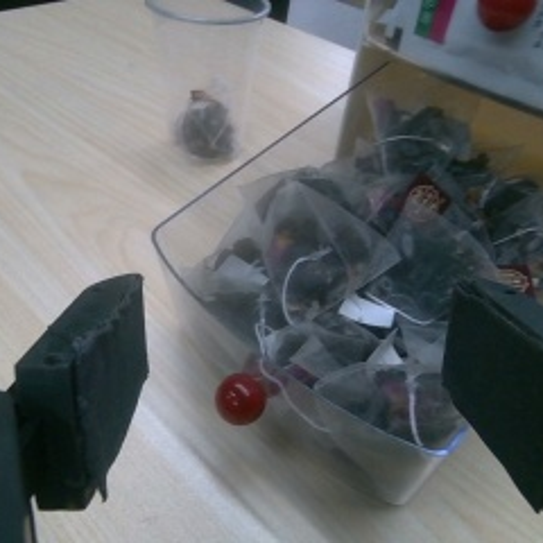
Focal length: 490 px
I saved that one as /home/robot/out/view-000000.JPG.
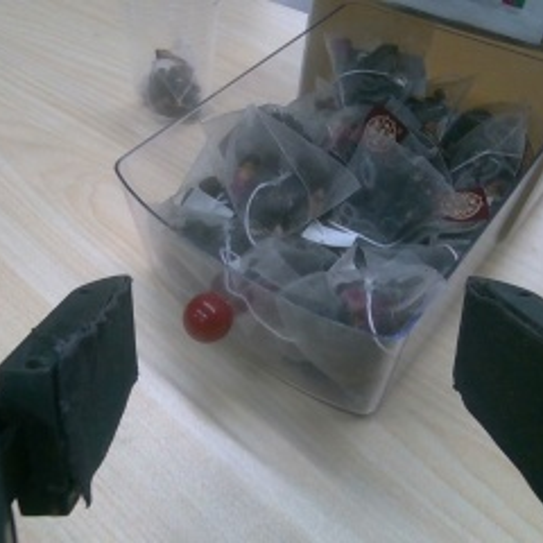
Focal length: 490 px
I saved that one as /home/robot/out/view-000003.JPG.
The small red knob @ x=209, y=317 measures 0.7 inches across.
